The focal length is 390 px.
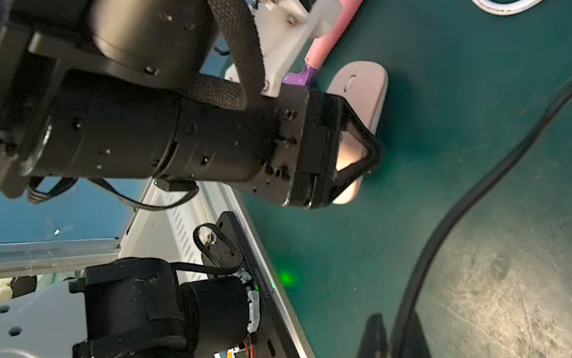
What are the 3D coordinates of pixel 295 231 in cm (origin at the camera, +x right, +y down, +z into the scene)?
(1.3, 4.5, 39.8)

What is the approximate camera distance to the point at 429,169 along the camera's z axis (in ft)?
0.914

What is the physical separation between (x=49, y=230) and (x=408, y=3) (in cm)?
63.2

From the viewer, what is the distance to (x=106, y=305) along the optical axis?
1.139ft

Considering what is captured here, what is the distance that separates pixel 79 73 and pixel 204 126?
0.178 feet

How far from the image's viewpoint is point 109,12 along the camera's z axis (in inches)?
5.95

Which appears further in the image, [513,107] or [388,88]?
[388,88]

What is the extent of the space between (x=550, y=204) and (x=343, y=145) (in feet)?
0.468

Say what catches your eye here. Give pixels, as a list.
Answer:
- thin black cable [526,141]

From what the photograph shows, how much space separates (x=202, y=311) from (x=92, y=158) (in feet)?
0.760

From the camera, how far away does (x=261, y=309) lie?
0.415m

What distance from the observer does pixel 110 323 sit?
342 millimetres

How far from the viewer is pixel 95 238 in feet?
2.472

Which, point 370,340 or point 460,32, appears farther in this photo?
point 460,32

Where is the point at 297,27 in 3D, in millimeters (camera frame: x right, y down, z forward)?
(8, -84, 229)

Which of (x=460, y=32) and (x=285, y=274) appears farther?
(x=285, y=274)

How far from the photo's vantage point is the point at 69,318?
0.333 metres

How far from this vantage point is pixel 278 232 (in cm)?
41.8
